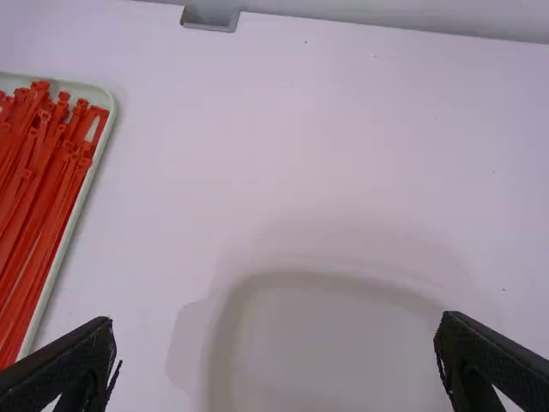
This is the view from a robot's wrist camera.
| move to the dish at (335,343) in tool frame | 4.7cm to the right, 14.0cm down, 12.4cm forward |
